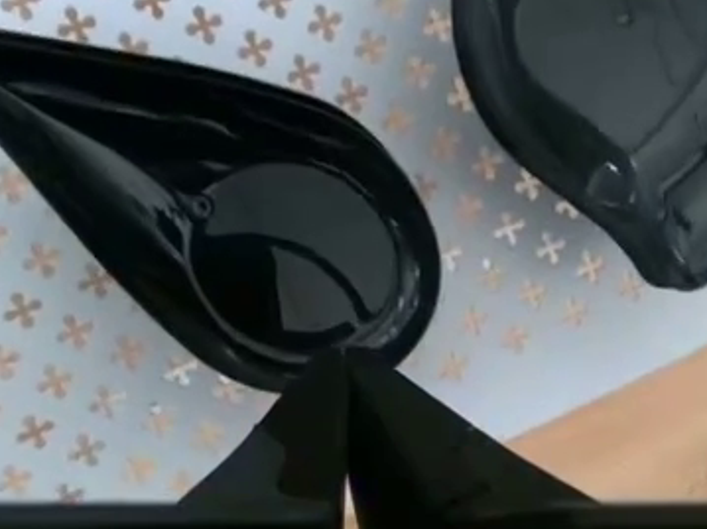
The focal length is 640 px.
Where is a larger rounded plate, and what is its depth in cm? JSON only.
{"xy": [658, 91], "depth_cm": 11.6}
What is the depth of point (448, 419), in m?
0.08
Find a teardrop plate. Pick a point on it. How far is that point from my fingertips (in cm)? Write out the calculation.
Where the fingertips would meet: pixel (348, 384), depth: about 11.0 cm
Teardrop plate: pixel (188, 189), depth: about 11.7 cm
Ahead = object depth - fingertip depth = 11.7 - 11.0 = 0.7 cm
Right of the fingertips: about -2.9 cm
Down from the fingertips: about -3.4 cm
Total distance = sqrt(ahead^2 + right^2 + down^2) = sqrt(0.7^2 + (-2.9)^2 + (-3.4)^2) = 4.5 cm
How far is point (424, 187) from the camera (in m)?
0.14
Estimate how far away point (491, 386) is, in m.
0.15
